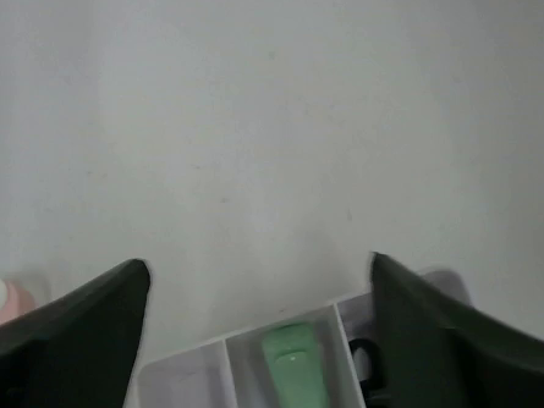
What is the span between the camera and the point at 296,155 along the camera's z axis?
0.357 metres

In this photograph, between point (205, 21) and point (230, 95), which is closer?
point (230, 95)

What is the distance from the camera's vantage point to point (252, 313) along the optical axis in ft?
1.024

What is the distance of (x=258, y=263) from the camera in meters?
0.325

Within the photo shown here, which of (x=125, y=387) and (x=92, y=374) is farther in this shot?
(x=125, y=387)

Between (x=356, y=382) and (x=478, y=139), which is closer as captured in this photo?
(x=356, y=382)

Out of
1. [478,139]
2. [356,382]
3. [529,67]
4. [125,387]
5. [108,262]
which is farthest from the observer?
[529,67]

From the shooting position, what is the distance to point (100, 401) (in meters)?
0.109

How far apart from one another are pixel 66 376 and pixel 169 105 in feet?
1.014

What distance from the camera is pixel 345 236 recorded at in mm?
331

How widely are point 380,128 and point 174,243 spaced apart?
174 millimetres

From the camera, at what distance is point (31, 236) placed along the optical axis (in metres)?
0.338

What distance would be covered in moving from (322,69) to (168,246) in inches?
7.31

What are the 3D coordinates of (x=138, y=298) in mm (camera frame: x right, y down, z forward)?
(-38, 27, 140)

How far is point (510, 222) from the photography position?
0.332 m

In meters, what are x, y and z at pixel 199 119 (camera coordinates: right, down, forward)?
(-0.055, -0.065, 0.373)

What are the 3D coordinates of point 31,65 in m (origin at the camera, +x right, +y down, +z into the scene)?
(-0.199, -0.115, 0.399)

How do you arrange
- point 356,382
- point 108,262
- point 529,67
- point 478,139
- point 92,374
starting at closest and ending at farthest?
point 92,374 < point 356,382 < point 108,262 < point 478,139 < point 529,67

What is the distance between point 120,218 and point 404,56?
255 mm

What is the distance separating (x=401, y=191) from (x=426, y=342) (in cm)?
25.8

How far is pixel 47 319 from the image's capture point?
0.313 feet

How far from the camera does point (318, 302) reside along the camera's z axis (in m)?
0.314

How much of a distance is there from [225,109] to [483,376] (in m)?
0.329
